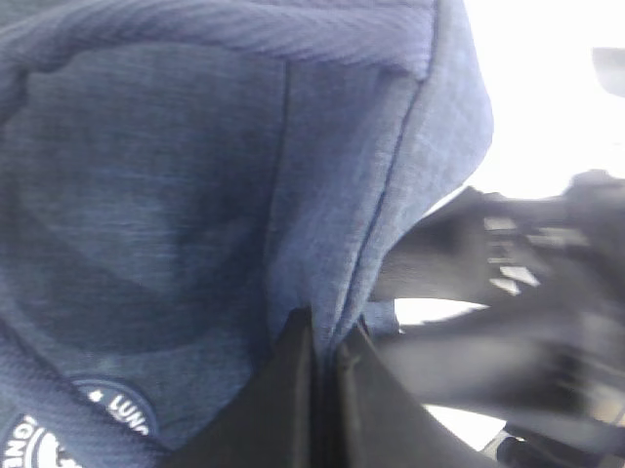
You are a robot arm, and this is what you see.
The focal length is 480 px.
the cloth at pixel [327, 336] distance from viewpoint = 101mm
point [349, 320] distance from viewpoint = 102mm
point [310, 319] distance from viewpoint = 109mm
